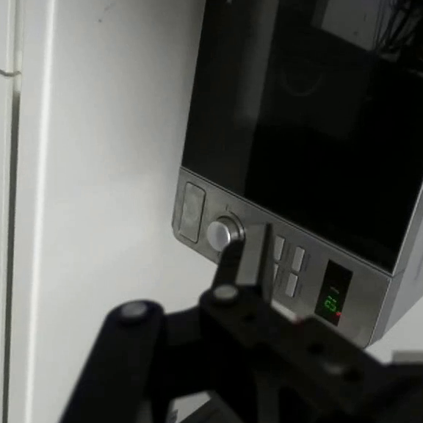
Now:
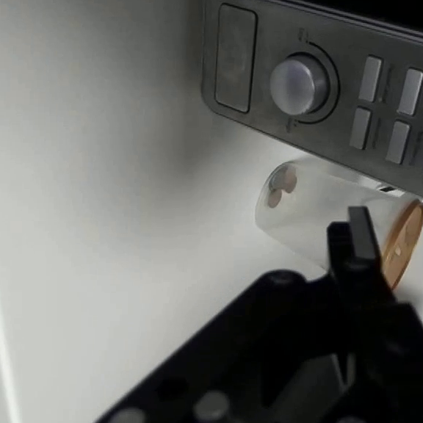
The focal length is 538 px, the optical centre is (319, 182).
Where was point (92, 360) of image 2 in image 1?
hidden
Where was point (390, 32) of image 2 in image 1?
[269, 215]
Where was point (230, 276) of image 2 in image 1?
hidden
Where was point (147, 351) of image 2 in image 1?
hidden
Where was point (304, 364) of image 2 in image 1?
on the gripper
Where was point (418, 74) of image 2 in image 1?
[281, 239]
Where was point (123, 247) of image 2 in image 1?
hidden
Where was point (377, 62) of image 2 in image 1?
[263, 229]
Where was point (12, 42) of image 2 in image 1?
[68, 207]
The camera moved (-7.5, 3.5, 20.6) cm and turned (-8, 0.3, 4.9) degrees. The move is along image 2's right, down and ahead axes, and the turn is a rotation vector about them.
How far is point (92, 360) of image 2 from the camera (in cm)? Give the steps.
In image 1: hidden, so can't triangulate
Depth ≈ 34.3 cm
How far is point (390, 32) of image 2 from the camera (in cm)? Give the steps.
In image 1: (269, 215)
Lens distortion: small
Without the rotation = (269, 215) rotated by (8, -0.3, -4.9) degrees = (266, 144)
Disparity in x = 266 − 390 = -124 px
Pixels from centre = 266 − 319 = -53 px
Depth = (focal length × move right − pixels from centre × move ahead) / disparity = (538 × (-7.5) − (-53) × 20.6) / (-124) = (-4035 − (-1091.8)) / (-124) = -2943.2 / (-124) = 23.7 cm
